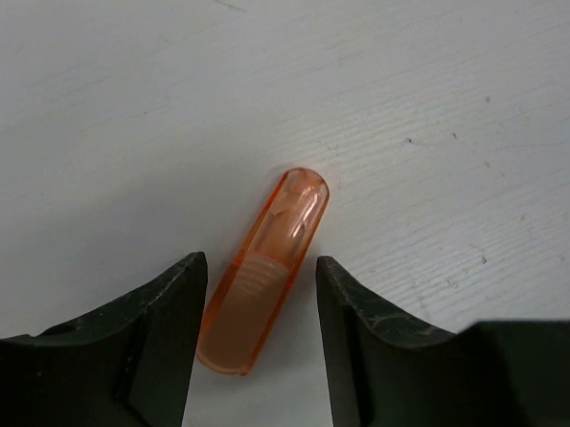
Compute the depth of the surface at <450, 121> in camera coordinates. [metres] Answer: About 0.155 m.
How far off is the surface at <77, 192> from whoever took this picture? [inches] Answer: About 5.7 in.
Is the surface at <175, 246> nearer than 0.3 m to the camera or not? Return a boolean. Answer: True
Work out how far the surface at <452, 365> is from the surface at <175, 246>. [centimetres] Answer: About 12.4 cm.
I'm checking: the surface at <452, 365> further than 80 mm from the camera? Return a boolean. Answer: False
